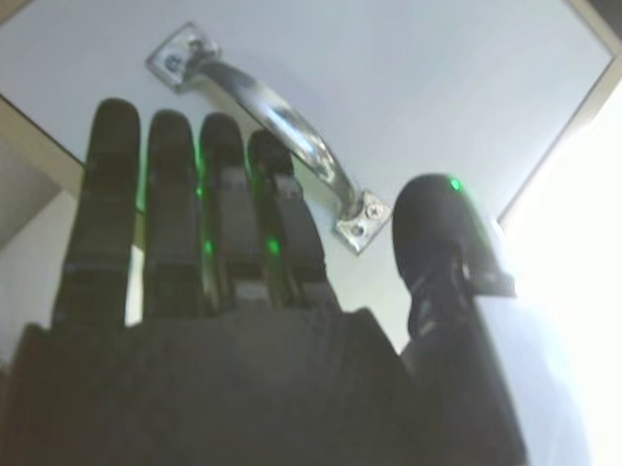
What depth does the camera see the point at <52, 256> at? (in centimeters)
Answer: 35.3cm from the camera.
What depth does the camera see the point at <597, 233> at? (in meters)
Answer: Depth: 0.517m.
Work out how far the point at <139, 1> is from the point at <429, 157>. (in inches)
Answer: About 6.3in, straight-line.
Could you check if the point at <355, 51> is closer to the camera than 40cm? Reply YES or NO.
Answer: YES
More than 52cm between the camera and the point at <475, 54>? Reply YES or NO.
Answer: NO
